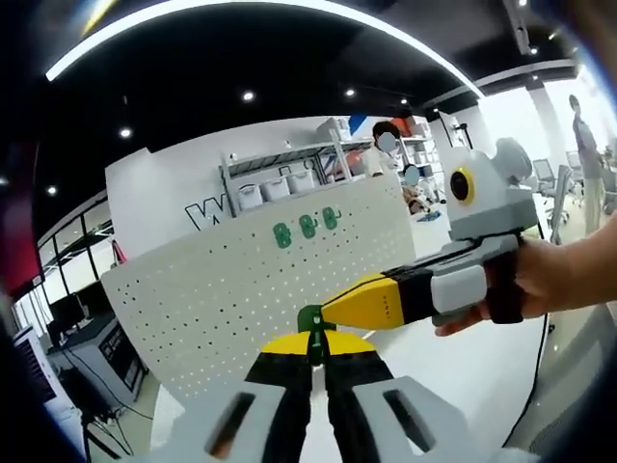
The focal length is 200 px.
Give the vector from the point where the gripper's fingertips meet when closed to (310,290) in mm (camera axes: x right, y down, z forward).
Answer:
(-3, 56, 265)

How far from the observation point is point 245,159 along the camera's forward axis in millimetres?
2078

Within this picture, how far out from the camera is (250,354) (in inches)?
13.19

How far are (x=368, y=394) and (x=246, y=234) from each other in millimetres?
320

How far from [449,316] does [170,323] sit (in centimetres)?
39.3

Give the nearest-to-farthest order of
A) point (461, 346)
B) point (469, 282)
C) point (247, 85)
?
point (469, 282) < point (461, 346) < point (247, 85)

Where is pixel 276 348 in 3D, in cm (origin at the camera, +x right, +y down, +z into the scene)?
(-1.8, 5.3, 8.4)

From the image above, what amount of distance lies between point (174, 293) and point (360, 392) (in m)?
0.343

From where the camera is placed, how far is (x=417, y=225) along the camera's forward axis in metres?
1.296

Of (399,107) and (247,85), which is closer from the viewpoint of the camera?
(247,85)

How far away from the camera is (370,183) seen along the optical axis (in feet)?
1.494

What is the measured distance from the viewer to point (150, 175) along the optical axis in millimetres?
1956

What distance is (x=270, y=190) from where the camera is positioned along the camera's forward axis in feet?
7.339

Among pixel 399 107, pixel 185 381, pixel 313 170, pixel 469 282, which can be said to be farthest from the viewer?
pixel 399 107

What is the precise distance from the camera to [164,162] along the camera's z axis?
6.746 feet

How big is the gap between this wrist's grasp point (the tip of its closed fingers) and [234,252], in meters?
0.241

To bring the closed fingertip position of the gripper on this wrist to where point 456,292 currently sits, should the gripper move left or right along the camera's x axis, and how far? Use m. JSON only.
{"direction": "right", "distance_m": 0.074}

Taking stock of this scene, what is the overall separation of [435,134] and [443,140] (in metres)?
0.301

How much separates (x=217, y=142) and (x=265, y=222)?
108.28 inches

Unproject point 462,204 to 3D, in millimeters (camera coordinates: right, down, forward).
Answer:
(114, -25, 124)

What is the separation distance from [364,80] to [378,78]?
258 millimetres

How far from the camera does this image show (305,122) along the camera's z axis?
306.3cm

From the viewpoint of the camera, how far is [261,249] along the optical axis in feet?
1.138

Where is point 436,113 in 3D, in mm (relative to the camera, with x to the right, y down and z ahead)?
(3180, -3191, 3856)

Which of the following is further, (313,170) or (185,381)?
(313,170)

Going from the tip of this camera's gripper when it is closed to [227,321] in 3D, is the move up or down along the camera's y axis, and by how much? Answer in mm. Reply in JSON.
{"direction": "down", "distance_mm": 102}

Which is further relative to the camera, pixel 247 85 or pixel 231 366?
pixel 247 85
